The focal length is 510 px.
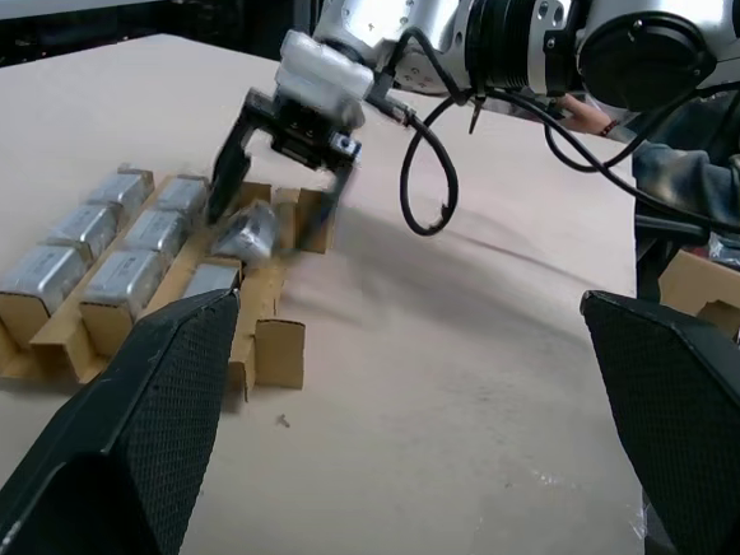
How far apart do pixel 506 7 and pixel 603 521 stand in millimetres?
288

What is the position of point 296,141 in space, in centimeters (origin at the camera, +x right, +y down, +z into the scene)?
(-4.6, -8.5, 31.1)

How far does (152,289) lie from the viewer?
26.7 centimetres

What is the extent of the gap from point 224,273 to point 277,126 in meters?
0.095

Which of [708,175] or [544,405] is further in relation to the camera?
[708,175]

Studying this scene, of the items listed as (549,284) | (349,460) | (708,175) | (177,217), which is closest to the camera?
(349,460)

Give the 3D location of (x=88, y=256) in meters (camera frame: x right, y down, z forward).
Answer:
(-0.159, -0.012, 0.278)

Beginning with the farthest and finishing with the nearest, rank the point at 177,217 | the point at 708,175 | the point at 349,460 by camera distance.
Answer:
the point at 708,175 > the point at 177,217 > the point at 349,460

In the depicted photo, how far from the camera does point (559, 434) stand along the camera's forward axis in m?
0.272

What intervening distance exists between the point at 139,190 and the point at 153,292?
0.104 m

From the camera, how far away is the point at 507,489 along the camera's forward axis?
24.3 centimetres

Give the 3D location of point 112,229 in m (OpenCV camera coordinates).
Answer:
(-0.158, -0.029, 0.302)

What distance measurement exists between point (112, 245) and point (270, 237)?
0.311 ft

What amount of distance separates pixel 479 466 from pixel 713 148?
36.55 inches

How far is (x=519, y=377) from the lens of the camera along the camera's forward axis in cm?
30.2

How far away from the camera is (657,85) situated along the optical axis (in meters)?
0.267

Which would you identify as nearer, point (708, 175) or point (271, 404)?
point (271, 404)

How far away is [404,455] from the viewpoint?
0.821ft

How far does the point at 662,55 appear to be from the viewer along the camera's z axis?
25.3 centimetres

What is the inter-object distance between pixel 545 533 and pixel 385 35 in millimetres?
287

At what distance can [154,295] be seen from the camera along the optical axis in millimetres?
266

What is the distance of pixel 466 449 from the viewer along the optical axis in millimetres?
257

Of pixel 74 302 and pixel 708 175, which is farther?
pixel 708 175
